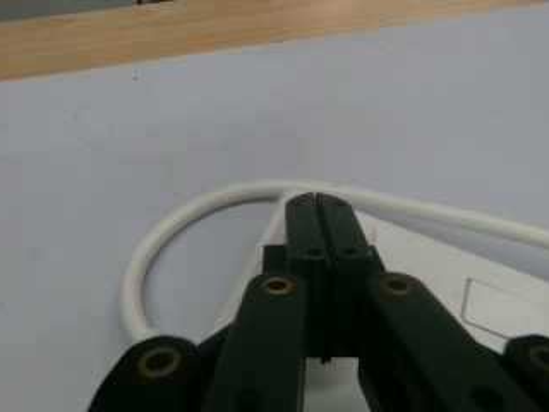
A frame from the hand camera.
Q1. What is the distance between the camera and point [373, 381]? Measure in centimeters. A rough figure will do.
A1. around 7cm

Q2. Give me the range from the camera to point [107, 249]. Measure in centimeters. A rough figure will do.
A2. around 14cm

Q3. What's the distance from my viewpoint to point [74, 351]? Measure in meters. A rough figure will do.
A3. around 0.12m

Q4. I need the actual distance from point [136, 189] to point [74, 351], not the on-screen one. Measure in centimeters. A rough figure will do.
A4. around 7cm

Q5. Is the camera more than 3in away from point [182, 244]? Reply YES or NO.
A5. YES

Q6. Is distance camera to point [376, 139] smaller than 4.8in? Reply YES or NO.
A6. NO

